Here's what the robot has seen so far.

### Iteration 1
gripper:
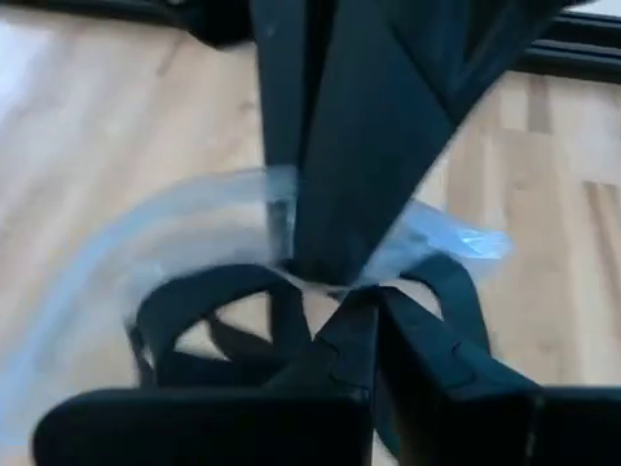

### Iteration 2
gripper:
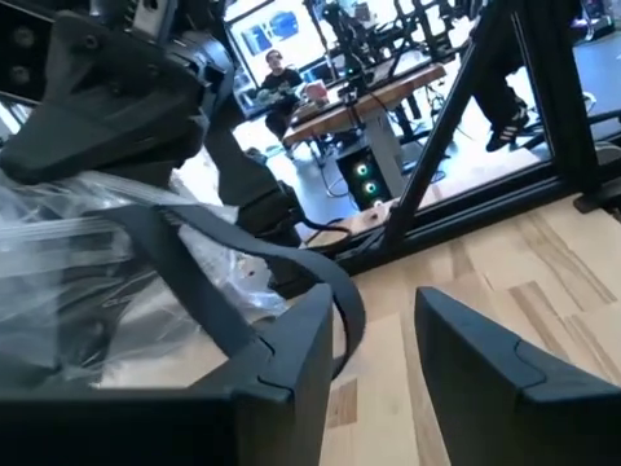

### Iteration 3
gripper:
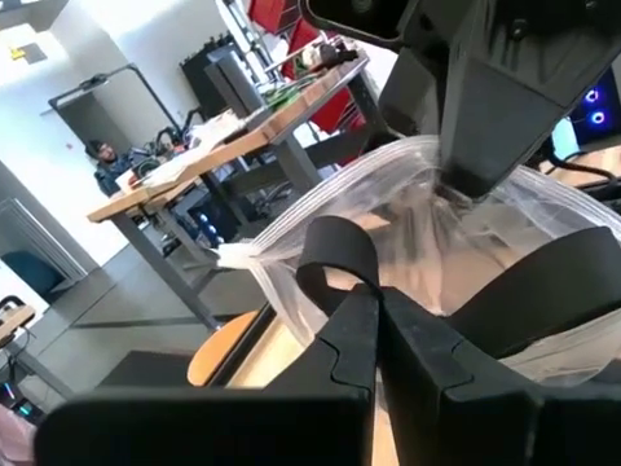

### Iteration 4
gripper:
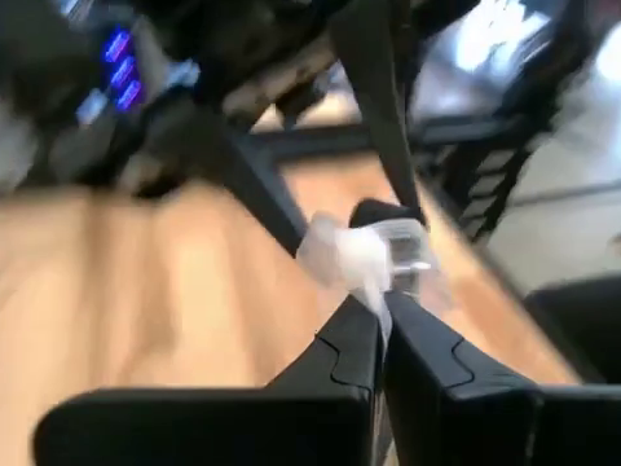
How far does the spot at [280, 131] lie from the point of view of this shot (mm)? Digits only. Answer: 541
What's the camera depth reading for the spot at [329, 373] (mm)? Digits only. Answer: 62
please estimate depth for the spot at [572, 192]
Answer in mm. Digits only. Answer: 2089
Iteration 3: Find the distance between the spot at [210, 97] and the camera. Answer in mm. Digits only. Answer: 5196
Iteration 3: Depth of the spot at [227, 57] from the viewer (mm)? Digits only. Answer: 1404
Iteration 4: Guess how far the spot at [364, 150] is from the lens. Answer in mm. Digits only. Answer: 529
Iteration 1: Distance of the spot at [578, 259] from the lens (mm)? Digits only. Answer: 276
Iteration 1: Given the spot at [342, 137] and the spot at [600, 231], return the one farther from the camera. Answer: spot at [600, 231]
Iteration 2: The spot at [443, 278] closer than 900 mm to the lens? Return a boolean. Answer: true
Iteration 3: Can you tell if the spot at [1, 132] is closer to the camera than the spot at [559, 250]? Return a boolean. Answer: false
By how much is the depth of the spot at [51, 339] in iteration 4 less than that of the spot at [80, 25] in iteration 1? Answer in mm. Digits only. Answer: 116
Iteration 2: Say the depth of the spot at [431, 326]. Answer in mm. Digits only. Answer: 90
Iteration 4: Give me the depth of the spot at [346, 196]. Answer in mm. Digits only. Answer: 470
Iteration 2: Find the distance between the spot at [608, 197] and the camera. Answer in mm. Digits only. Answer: 405
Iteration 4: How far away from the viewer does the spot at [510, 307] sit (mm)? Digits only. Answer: 354
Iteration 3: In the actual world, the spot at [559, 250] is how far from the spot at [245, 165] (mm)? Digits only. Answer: 2469
